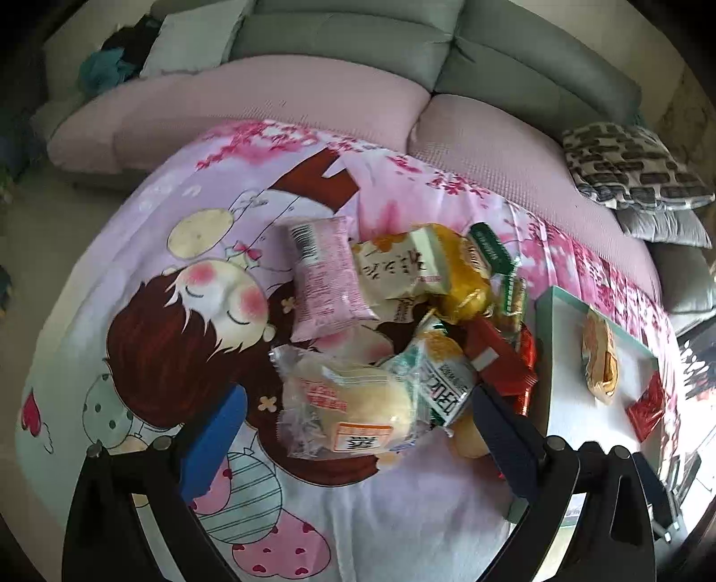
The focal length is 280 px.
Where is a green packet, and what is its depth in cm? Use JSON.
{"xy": [492, 246], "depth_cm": 20.9}
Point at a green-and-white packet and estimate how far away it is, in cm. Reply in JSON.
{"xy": [443, 381], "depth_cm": 18.0}
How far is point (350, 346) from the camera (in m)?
0.21
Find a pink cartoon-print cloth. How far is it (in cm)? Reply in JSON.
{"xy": [170, 278], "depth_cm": 19.4}
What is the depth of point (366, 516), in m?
0.15
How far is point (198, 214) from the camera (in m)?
0.23
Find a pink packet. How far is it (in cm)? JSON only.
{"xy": [322, 273], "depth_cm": 18.8}
